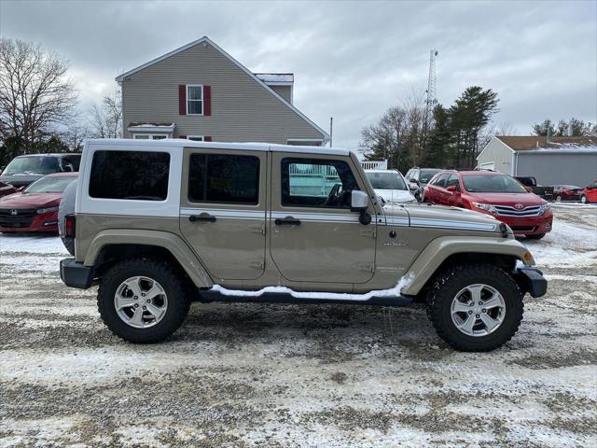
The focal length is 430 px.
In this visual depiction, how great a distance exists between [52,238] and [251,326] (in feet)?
24.2

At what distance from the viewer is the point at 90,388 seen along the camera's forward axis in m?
3.29

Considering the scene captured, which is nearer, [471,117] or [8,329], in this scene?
[8,329]

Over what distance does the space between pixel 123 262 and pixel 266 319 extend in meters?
1.66

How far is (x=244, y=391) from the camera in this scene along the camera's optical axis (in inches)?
129

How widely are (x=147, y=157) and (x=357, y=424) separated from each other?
2894 mm

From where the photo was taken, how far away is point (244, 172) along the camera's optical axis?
4004 millimetres

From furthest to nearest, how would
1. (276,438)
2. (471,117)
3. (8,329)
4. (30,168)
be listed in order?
(471,117) → (30,168) → (8,329) → (276,438)

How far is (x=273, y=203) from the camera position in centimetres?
399

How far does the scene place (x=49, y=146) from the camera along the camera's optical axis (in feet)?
104

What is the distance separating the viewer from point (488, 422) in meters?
2.93

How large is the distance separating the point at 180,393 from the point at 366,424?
1.39 metres

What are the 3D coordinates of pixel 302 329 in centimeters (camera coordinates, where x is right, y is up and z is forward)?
(4, -112, 454)

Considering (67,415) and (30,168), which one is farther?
(30,168)

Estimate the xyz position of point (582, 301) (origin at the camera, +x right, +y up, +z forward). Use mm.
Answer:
(3765, -1032, 5688)

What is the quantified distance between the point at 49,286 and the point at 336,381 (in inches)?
186

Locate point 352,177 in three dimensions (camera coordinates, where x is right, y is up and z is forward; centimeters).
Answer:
(50, 43, 401)

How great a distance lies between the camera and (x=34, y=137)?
34.6m

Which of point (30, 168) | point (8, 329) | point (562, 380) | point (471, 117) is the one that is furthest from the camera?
point (471, 117)

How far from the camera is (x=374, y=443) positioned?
8.75 ft

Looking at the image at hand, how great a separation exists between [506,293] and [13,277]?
22.4 ft

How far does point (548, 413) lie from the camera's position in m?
3.05

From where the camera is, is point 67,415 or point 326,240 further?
point 326,240
